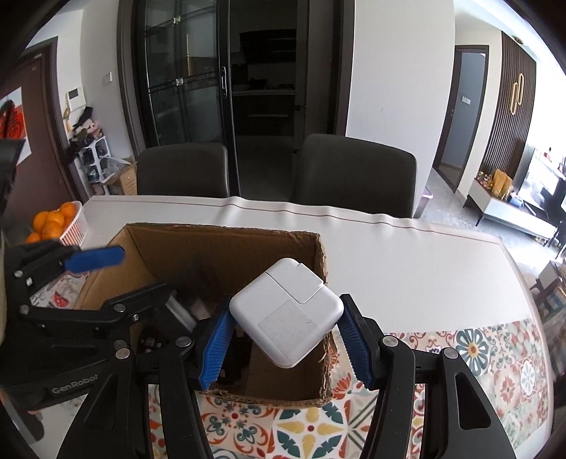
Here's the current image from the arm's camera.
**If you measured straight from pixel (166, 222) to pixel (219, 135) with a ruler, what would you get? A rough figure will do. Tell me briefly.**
Around 1.12 m, point to point.

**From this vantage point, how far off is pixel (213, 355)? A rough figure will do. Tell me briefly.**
Around 0.08 m.

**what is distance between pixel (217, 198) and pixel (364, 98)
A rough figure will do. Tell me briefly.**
About 0.98 m, straight-line.

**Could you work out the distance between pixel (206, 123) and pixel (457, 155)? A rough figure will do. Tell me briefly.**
Approximately 3.60 m.

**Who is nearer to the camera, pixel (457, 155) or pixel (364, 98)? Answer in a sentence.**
Pixel (364, 98) is closer to the camera.

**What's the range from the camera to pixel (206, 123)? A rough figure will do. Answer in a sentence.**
Its depth is about 1.26 m.

